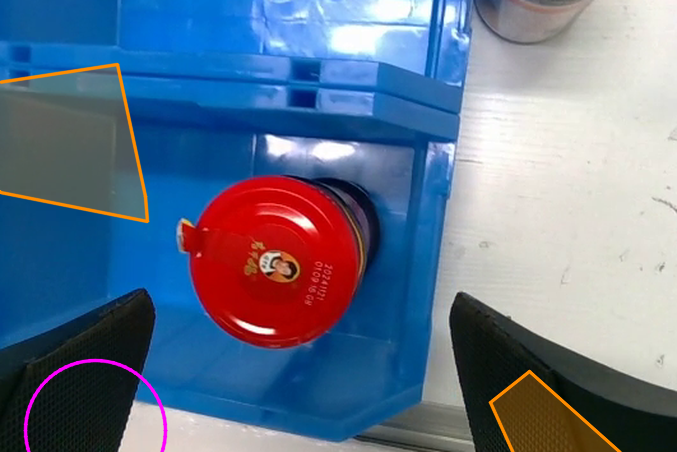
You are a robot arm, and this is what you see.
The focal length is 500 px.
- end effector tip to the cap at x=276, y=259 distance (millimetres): 40
